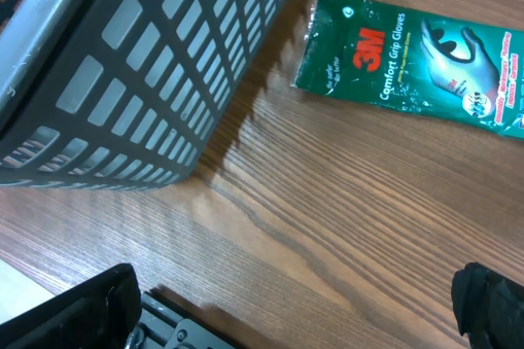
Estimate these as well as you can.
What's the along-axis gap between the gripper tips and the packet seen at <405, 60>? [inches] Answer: 13.0
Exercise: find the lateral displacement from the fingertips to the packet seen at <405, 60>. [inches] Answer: 4.7 right
